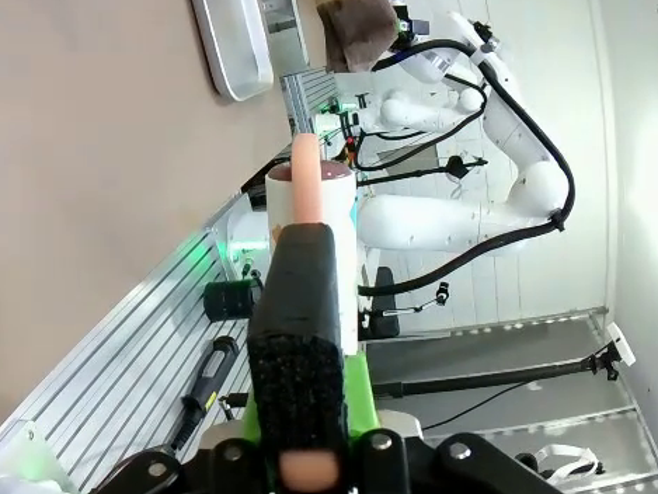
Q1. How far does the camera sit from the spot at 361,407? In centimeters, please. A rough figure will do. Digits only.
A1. 13

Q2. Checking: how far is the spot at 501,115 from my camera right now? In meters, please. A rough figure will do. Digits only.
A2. 1.02

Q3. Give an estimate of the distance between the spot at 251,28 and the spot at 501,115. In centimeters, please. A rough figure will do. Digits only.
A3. 56

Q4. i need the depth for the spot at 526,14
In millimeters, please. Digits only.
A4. 3354

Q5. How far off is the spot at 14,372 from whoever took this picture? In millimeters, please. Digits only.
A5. 327

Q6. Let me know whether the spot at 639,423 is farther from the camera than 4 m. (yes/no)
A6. no

